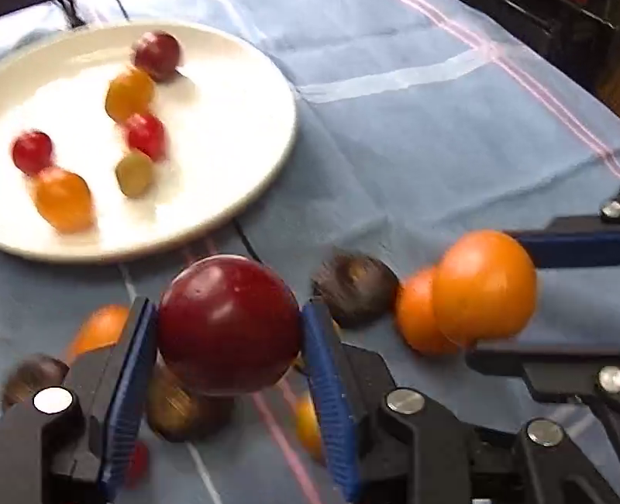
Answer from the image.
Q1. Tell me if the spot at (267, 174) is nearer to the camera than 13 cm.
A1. no

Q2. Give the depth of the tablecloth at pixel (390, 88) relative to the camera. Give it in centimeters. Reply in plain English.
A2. Seen from the camera, the tablecloth at pixel (390, 88) lies at a depth of 39.2 cm.

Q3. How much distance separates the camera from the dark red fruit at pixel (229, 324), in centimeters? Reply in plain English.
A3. The dark red fruit at pixel (229, 324) lies at roughly 10.7 cm from the camera.

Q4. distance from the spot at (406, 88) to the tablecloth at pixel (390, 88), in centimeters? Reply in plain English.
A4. The distance separating the spot at (406, 88) and the tablecloth at pixel (390, 88) is roughly 1.5 cm.

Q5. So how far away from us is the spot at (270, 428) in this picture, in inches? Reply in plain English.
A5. In camera coordinates, the spot at (270, 428) has a depth of 8.3 in.

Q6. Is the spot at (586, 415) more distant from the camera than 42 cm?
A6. no

